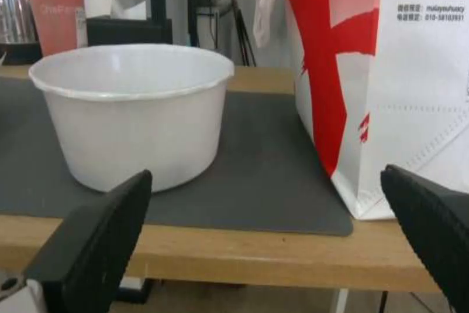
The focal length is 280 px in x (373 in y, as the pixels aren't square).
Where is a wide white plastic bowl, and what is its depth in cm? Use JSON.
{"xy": [135, 107], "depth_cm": 26.2}
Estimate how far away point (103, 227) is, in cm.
8.5
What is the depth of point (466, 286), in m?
0.080
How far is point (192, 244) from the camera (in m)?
0.258
